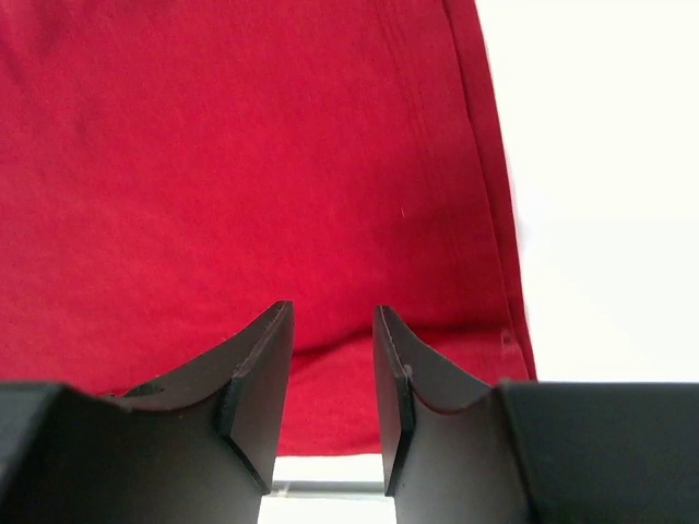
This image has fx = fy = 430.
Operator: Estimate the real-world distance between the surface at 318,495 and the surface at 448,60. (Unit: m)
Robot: 0.381m
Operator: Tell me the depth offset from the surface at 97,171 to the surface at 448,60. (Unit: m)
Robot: -0.068m
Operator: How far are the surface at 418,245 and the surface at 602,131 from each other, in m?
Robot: 0.093m
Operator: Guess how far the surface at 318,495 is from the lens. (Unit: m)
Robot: 0.399m
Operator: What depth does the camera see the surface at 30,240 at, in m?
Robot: 0.282m
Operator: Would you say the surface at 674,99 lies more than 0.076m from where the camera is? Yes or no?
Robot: yes
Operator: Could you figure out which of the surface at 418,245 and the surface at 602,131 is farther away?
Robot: the surface at 418,245
